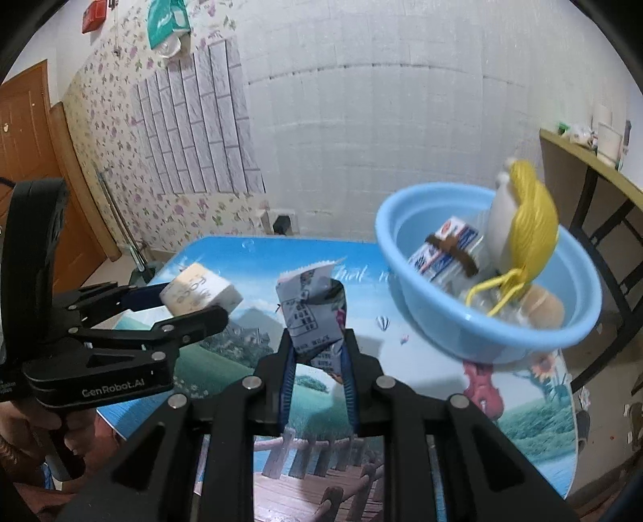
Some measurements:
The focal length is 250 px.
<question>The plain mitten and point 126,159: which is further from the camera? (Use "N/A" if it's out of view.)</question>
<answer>N/A</answer>
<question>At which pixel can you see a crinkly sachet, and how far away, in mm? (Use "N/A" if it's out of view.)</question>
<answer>311,313, 109 millimeters</answer>
